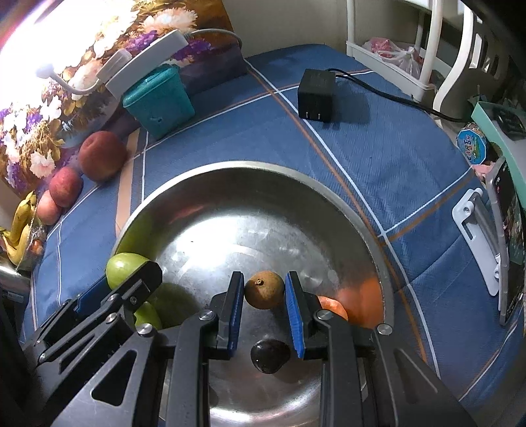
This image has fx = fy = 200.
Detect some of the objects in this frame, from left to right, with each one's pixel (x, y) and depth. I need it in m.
- teal plastic container: [159, 101]; 0.187 m
- large metal bowl: [207, 223]; 0.170 m
- black power adapter: [315, 90]; 0.160 m

